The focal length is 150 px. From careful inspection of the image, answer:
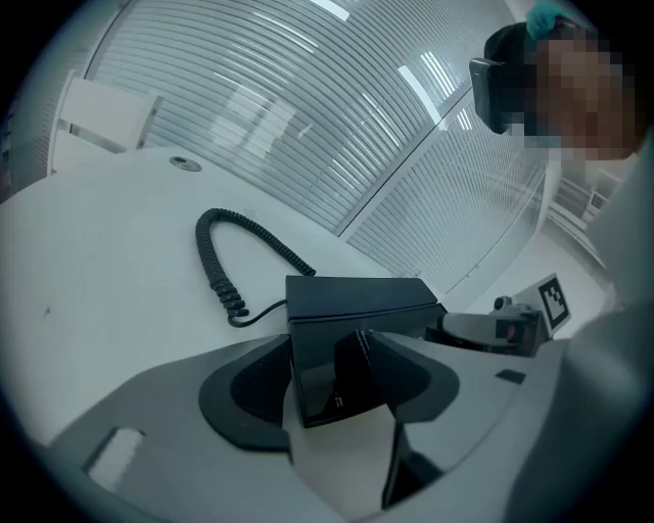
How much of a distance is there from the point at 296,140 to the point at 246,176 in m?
0.160

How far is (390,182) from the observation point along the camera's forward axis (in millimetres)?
432

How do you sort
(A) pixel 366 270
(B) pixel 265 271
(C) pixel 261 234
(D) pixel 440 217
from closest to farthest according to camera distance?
1. (B) pixel 265 271
2. (C) pixel 261 234
3. (A) pixel 366 270
4. (D) pixel 440 217

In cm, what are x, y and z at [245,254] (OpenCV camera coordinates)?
(-11.7, -0.9, 20.3)

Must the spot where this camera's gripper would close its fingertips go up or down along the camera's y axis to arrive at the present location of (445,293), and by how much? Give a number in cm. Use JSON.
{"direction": "down", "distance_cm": 19.8}

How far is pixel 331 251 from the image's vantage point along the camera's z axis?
411 mm

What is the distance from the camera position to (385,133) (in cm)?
35.2

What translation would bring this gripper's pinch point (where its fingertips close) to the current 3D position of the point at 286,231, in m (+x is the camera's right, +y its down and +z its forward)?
(-0.098, -0.118, 0.217)

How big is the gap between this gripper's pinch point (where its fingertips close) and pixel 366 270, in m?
0.400

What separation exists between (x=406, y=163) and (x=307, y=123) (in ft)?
1.024

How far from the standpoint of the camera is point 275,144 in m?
0.321

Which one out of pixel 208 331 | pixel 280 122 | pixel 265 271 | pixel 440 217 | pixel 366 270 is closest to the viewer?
pixel 208 331

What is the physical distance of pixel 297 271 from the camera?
257mm

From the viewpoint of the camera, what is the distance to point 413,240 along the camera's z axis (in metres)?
0.616

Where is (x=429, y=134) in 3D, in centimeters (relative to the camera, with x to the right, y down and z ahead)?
(31.8, -39.8, 34.9)

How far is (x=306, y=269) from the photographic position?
258mm

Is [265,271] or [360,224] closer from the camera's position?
[265,271]

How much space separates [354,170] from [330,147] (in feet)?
0.307

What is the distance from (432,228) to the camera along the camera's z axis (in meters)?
0.598

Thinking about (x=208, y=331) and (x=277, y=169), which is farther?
(x=277, y=169)

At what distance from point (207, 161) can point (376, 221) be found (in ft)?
1.774

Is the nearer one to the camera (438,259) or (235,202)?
(235,202)

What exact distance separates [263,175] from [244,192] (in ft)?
0.275

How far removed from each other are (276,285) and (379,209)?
439 mm

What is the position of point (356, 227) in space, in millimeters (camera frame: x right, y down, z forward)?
(93, -112, 502)

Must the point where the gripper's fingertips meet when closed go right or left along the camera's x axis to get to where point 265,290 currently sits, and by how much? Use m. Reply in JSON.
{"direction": "left", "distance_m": 0.089}

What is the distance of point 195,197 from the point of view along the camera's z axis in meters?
0.195
